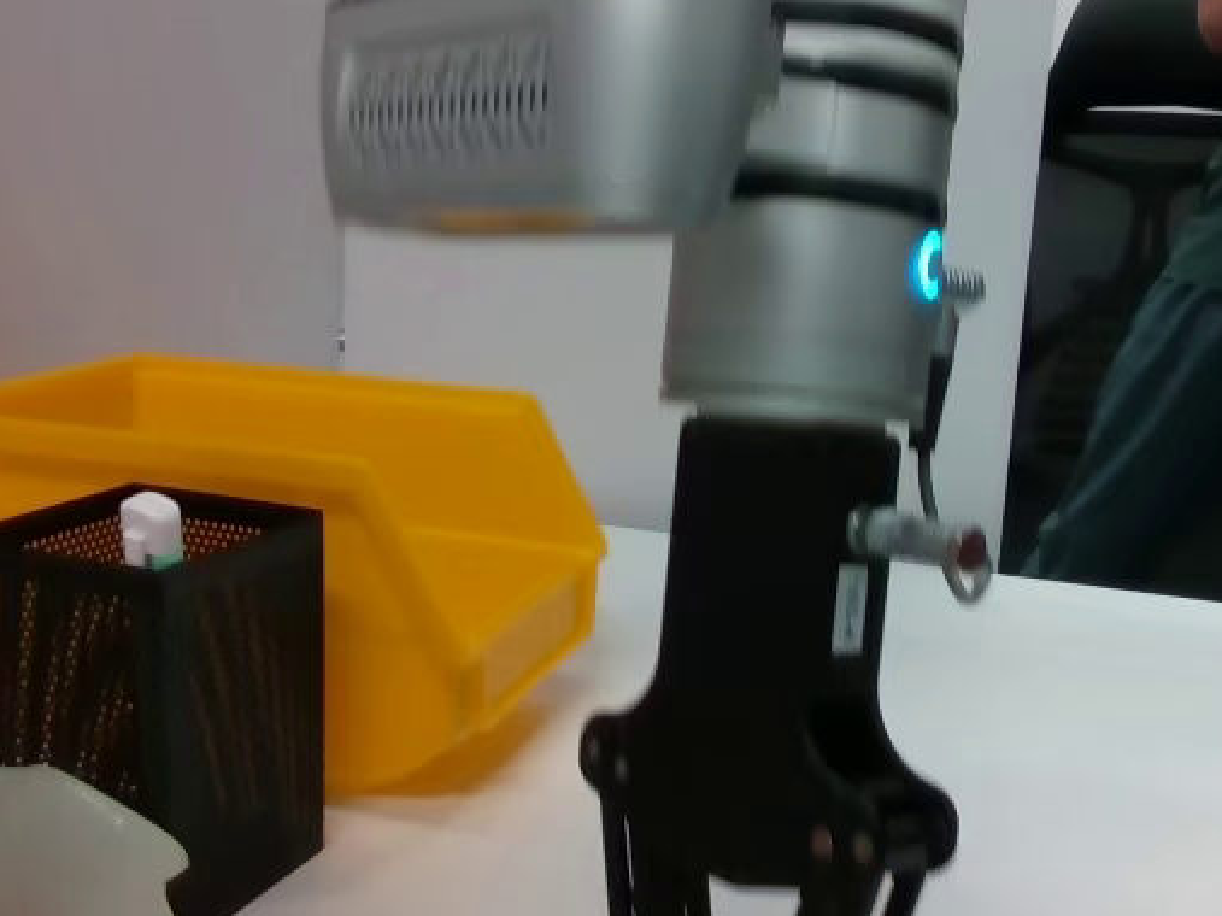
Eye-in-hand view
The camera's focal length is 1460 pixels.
closer one? the glue / the dark chair
Tell me briefly.

Should be the glue.

What distance separates the pen holder from the camera? Answer in centimetres. Tell me briefly.

Somewhere near 38.6 centimeters.

the glue how wide
Answer in centimetres. Tell me briefly.

1.5 centimeters

